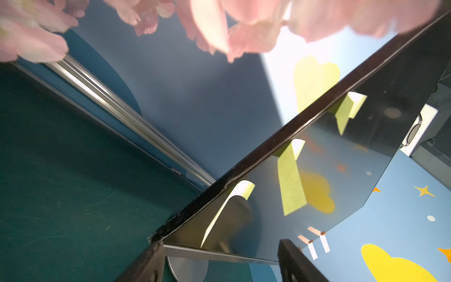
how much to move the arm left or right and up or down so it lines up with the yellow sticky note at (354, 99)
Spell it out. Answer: right: twelve centimetres / up: seven centimetres
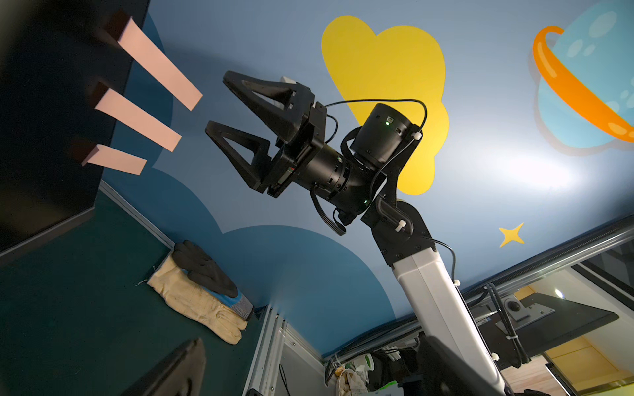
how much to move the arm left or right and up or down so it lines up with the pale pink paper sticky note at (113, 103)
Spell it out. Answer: left: sixteen centimetres / up: eight centimetres
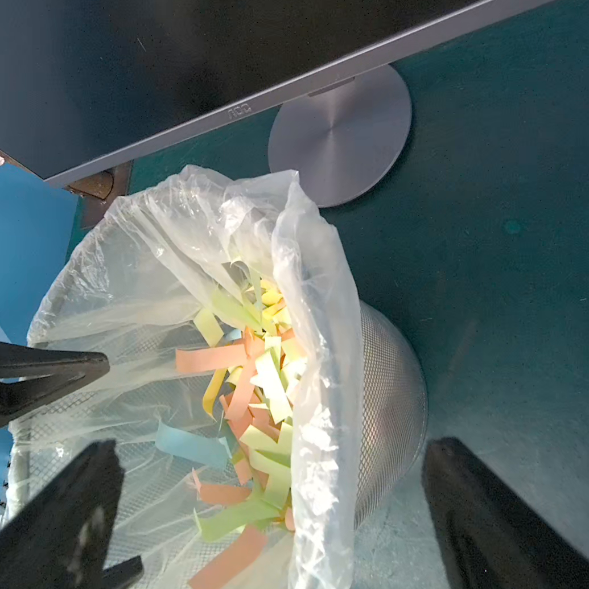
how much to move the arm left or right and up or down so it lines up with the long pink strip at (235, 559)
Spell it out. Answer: left: three centimetres / down: twenty-one centimetres
